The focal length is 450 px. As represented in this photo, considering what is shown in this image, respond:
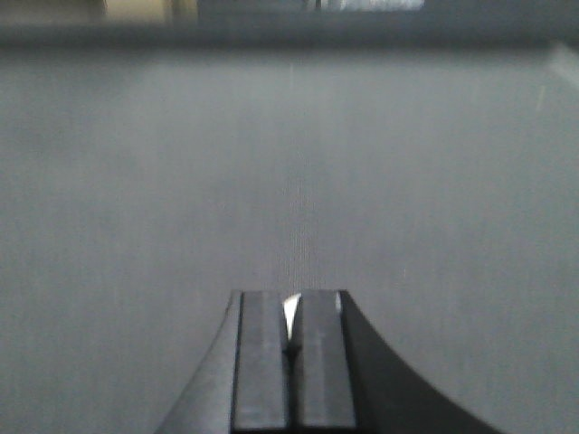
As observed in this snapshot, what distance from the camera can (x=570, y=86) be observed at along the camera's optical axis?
702 millimetres

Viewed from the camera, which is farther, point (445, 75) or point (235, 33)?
point (235, 33)

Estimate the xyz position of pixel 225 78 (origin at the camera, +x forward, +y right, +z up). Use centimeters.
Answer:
(77.0, -10.8, 21.4)

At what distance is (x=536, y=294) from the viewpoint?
0.360 metres

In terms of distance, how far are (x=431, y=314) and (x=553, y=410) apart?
0.096m

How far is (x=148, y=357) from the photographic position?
315mm

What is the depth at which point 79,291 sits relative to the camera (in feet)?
1.215

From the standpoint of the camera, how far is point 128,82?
29.80 inches

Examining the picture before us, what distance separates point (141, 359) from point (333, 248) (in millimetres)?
189

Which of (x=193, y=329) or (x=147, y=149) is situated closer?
(x=193, y=329)

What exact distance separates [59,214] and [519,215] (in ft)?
1.543

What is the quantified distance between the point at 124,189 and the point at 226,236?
149 millimetres

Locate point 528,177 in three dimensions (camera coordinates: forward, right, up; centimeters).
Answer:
(50.9, 27.1, 2.8)

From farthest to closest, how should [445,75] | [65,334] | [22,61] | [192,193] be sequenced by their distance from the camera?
[22,61] → [445,75] → [192,193] → [65,334]

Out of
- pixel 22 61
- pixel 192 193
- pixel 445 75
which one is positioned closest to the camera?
pixel 192 193

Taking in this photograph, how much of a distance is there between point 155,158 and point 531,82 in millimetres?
596

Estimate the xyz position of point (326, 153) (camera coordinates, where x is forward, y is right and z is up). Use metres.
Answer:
(0.564, 0.047, 0.062)

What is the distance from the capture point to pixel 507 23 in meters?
0.812

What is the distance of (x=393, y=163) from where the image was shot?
542 millimetres

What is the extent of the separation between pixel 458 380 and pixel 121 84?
0.675 meters

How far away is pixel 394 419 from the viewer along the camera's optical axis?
0.068 metres

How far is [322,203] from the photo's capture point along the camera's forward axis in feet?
1.564
